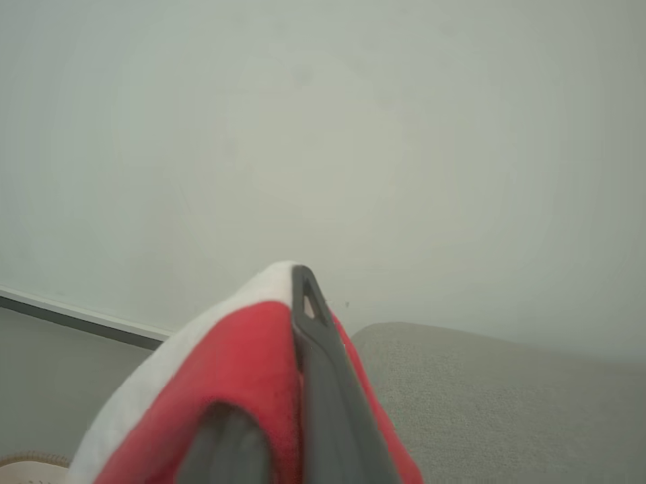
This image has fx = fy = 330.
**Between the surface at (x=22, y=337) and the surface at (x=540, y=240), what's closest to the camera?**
That would be the surface at (x=540, y=240).

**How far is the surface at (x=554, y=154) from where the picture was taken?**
Around 501mm.

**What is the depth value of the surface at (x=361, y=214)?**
Its depth is about 571mm.

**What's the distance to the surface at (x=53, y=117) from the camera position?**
About 586mm from the camera.

